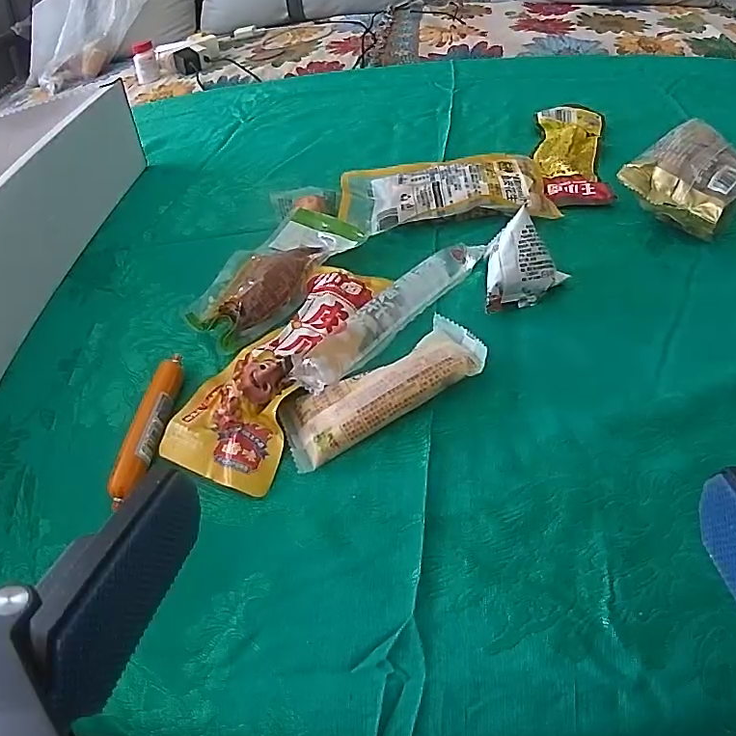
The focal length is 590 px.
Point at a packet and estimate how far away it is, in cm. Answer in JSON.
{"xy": [328, 422], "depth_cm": 27.1}
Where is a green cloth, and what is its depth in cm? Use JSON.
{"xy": [488, 605], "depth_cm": 20.5}
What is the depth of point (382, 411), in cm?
27.1
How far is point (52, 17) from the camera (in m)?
1.25
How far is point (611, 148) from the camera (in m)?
0.49
